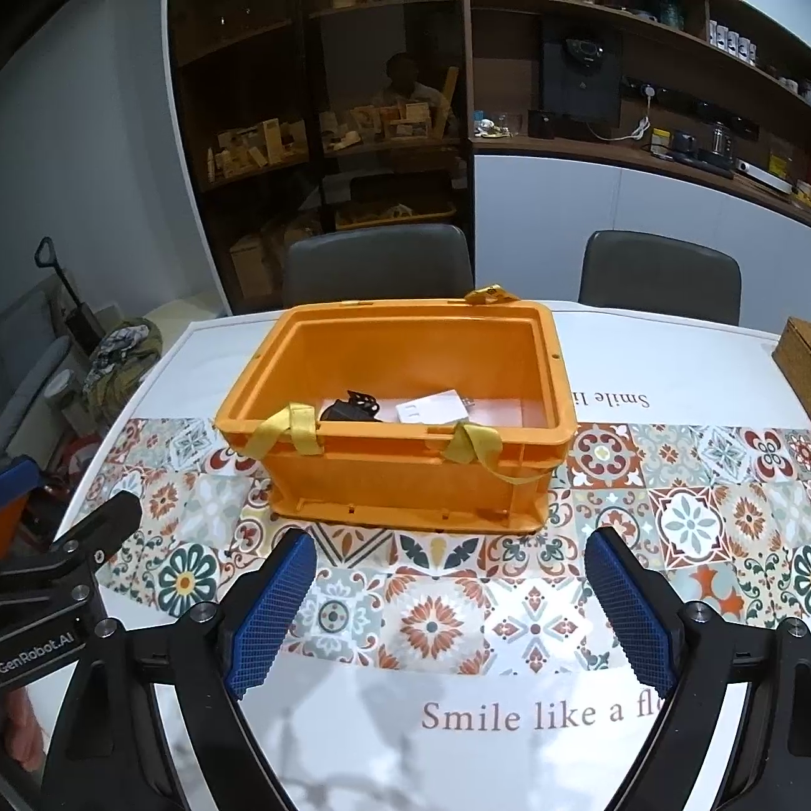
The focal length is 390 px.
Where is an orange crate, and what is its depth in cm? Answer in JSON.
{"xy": [380, 474], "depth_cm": 32.3}
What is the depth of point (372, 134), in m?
0.87
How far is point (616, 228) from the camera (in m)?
0.89
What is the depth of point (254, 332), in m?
0.65
